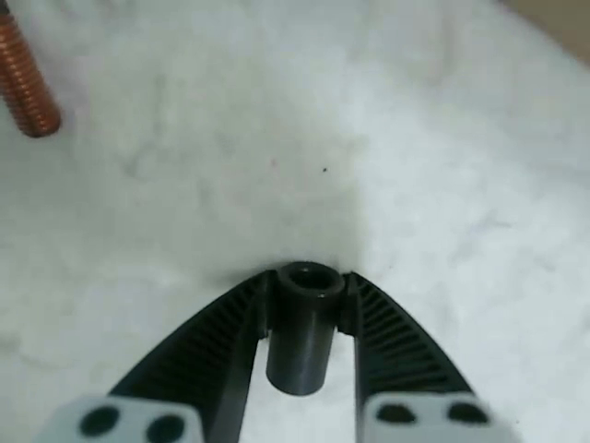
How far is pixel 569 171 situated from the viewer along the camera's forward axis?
0.129 metres

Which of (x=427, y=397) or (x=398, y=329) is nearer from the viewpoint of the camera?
(x=427, y=397)

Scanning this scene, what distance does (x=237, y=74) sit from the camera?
0.118m

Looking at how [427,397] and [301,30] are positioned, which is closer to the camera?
[427,397]

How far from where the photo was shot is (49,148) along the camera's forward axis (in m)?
0.123

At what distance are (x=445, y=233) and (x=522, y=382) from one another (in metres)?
0.071

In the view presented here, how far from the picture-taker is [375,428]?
73 millimetres

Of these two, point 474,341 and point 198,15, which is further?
point 474,341

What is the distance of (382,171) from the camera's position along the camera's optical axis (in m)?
0.129

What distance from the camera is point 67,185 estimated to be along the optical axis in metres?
0.127

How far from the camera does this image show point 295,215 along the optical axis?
0.133 meters

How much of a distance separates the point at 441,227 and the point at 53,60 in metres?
0.124

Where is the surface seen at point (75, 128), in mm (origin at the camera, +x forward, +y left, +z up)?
(121, 66, 27)

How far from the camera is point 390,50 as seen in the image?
0.116 meters

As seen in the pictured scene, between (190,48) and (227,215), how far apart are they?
49 mm

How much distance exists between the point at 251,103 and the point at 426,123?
0.052 metres

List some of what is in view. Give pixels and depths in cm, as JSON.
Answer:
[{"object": "black sleeve", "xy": [300, 342], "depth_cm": 12.6}]

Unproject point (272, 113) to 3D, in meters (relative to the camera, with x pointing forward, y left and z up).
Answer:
(0.122, 0.009, 0.032)
